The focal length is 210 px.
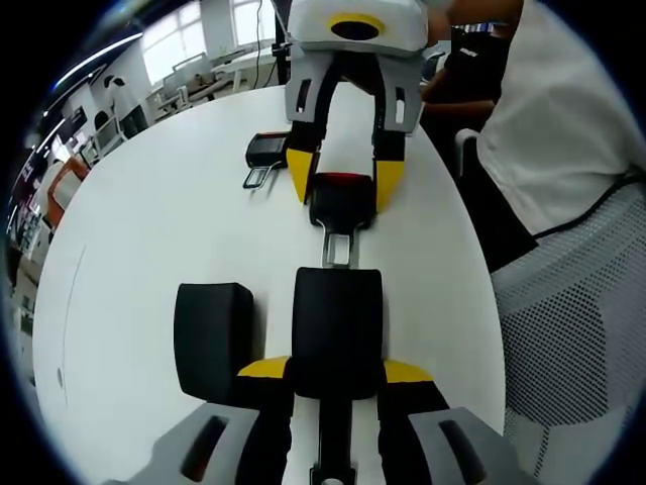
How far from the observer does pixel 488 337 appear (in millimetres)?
121

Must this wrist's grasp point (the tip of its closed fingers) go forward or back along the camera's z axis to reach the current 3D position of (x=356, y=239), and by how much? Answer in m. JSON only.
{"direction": "forward", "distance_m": 0.045}

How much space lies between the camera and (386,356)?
12.1cm

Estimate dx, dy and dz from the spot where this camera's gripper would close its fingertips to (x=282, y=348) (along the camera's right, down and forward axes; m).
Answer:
(-0.034, -0.001, 0.007)

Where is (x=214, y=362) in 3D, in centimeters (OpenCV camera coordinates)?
(-6.5, 5.9, 9.5)

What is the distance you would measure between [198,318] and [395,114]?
18.5 centimetres

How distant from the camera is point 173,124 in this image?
1.071ft

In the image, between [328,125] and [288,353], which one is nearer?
[288,353]

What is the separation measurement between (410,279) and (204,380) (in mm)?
150

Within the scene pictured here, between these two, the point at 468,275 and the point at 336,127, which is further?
the point at 336,127

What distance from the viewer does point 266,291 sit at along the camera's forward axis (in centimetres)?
14.1

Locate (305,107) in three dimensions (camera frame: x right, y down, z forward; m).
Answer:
(-0.019, -0.110, 0.130)

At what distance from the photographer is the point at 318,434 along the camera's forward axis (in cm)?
9.6

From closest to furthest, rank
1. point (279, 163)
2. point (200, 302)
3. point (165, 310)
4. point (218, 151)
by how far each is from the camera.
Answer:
1. point (200, 302)
2. point (165, 310)
3. point (279, 163)
4. point (218, 151)

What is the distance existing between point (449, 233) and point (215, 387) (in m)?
0.205

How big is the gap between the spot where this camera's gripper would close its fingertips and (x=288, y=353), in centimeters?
3.1

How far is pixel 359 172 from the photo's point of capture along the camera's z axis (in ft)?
0.655

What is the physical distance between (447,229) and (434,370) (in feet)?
0.383

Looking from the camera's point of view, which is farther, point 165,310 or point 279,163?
point 279,163

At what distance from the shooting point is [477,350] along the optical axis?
0.118 meters

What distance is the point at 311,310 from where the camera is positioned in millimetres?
105

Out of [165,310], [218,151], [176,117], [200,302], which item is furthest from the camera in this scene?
[176,117]

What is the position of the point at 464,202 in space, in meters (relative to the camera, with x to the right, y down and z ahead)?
(0.148, -0.060, 0.199)

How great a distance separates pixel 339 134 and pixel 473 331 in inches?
9.96

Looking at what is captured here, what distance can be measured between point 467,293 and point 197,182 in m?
0.287

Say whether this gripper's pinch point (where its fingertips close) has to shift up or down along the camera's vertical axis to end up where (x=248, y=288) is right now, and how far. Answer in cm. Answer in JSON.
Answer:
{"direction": "up", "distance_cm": 3.6}

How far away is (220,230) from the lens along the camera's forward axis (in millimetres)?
165
